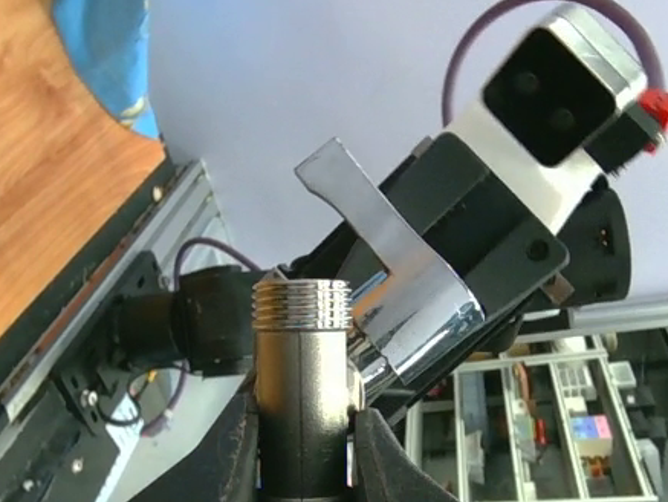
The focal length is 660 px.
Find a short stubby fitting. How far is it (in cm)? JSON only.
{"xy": [303, 397], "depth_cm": 12.2}
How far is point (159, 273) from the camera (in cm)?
65.5
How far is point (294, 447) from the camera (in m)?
0.123
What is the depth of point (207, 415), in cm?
74.1
